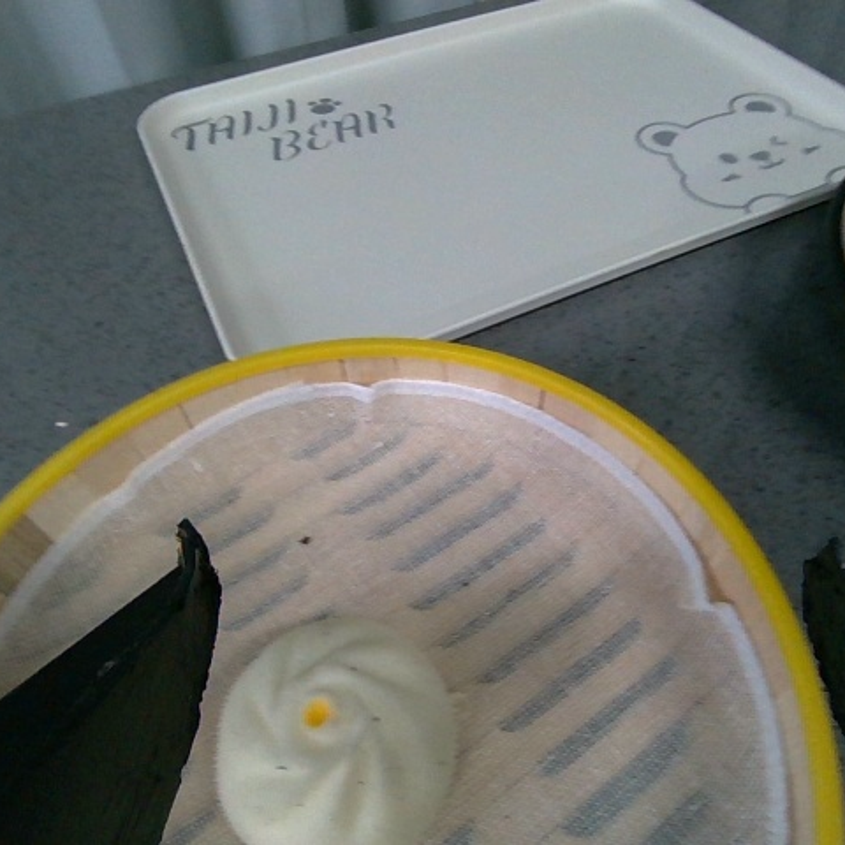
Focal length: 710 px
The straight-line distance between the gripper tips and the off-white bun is 74 mm.
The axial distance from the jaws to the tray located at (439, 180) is 329 mm.
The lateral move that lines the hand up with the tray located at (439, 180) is 9 mm left.
